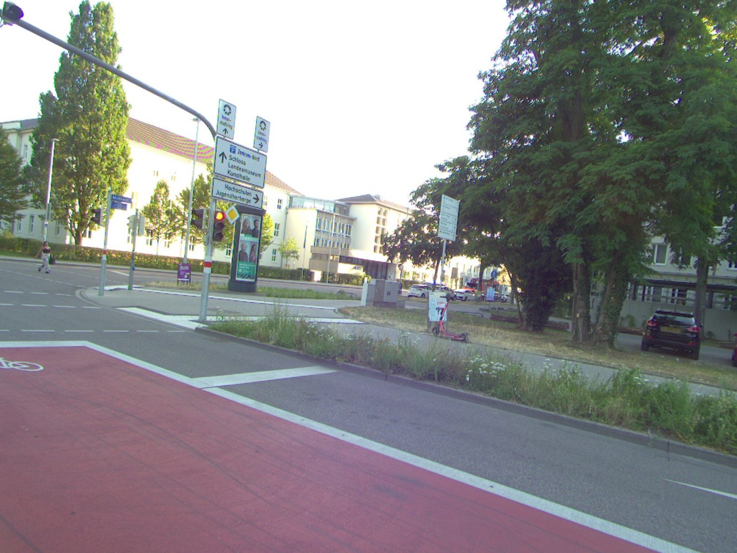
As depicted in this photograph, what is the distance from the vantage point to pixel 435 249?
35389mm

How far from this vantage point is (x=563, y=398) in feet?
22.4

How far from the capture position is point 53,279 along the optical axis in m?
20.6

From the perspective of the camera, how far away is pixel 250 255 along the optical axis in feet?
79.5

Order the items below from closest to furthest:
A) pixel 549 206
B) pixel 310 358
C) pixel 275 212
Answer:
pixel 310 358, pixel 549 206, pixel 275 212

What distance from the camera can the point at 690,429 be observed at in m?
5.83

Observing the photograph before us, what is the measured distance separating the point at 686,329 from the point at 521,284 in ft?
21.6

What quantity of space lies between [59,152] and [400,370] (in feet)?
135

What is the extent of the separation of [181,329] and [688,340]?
16848mm

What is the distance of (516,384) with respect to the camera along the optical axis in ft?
24.4

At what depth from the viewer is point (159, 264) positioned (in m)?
41.9

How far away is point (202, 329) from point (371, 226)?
68573 millimetres

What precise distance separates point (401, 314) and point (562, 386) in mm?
13399

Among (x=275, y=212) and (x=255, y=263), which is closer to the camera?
(x=255, y=263)

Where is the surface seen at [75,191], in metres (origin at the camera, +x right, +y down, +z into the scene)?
(-24.04, -6.72, 37.66)

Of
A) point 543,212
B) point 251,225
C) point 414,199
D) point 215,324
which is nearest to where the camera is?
point 215,324

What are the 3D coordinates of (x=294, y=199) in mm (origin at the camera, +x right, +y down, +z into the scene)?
(-12654, -12646, 78222)

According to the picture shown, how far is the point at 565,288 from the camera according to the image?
20.4 meters

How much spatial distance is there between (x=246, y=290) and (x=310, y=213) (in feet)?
168

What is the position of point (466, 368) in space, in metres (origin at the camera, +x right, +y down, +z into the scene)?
(1.67, 1.52, 7.73)

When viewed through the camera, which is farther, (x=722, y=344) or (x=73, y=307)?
(x=722, y=344)

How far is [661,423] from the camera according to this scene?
6138 millimetres

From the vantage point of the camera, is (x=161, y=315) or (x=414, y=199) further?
(x=414, y=199)
